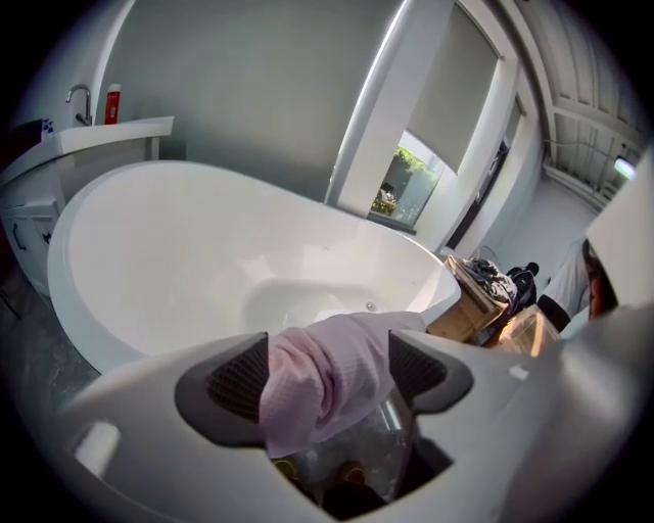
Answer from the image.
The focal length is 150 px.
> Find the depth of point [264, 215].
58.9 cm
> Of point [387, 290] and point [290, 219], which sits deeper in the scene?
Point [387, 290]
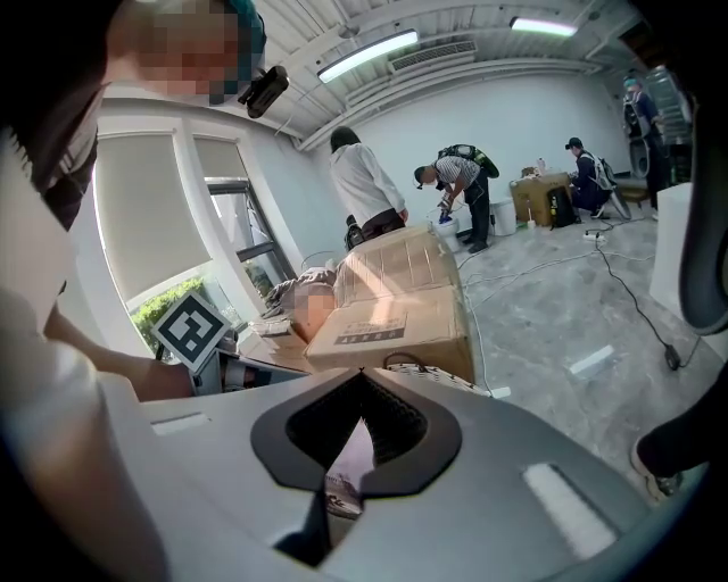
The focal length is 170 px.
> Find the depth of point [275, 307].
98.2 cm
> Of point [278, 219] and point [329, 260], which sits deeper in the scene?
Point [278, 219]
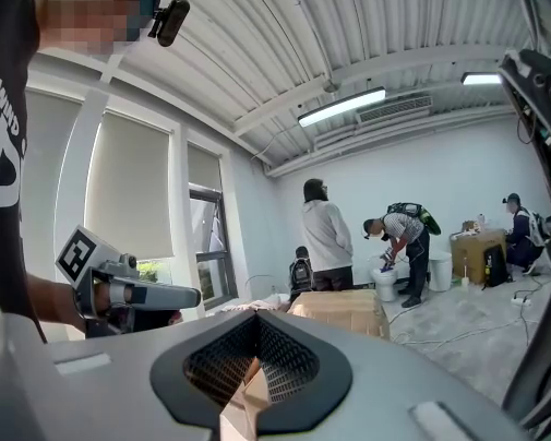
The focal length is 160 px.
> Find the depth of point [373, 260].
239.4 cm
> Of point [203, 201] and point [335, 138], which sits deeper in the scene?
Point [335, 138]
